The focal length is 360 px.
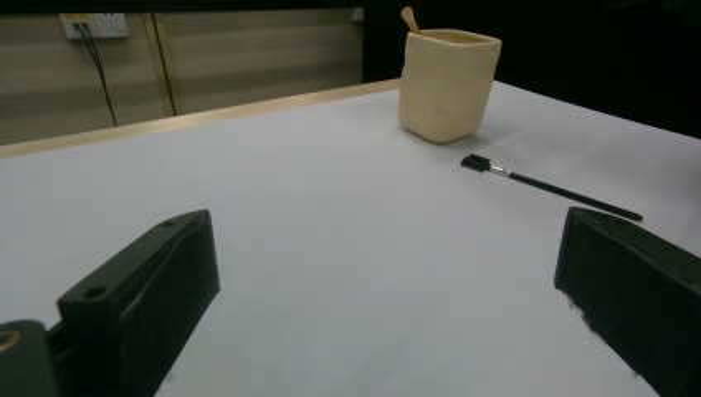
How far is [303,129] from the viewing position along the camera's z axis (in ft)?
1.421

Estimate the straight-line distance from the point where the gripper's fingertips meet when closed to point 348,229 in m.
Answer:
0.167

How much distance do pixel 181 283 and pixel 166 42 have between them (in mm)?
1536

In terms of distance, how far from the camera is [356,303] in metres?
0.219

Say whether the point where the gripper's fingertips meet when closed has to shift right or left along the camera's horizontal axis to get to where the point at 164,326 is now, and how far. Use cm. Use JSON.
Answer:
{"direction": "left", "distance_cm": 4.5}

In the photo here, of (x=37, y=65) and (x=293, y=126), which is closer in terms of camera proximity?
(x=293, y=126)

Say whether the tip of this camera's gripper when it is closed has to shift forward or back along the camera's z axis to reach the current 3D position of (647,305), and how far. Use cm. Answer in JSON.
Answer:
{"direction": "back", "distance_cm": 4.2}

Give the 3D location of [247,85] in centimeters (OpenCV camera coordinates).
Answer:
(-46.7, -51.2, 160.8)

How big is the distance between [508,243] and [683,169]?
286 millimetres

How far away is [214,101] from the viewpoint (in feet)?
5.071

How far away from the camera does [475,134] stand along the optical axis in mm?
448

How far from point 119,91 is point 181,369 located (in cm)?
142.6

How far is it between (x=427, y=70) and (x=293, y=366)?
0.318 metres

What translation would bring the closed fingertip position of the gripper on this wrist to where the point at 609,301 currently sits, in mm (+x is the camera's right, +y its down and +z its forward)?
(49, 16, -33)

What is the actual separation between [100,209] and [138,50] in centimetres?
126.7

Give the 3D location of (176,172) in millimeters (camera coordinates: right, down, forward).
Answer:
(-163, -24, 333)

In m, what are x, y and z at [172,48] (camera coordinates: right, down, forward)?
(-0.677, -0.571, 1.352)

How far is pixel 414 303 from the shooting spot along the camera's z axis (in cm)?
22.1

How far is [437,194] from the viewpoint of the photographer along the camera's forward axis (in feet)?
1.072

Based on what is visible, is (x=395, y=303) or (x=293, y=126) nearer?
(x=395, y=303)

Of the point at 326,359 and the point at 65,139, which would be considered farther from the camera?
the point at 65,139

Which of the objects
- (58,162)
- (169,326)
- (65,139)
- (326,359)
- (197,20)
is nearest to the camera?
(169,326)

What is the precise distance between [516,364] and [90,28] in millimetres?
1490

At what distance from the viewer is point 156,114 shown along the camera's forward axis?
1415 millimetres

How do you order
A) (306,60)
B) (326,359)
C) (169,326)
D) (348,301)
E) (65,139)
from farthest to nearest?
(306,60) → (65,139) → (348,301) → (326,359) → (169,326)

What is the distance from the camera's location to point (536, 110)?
540 millimetres

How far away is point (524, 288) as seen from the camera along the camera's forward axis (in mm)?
237
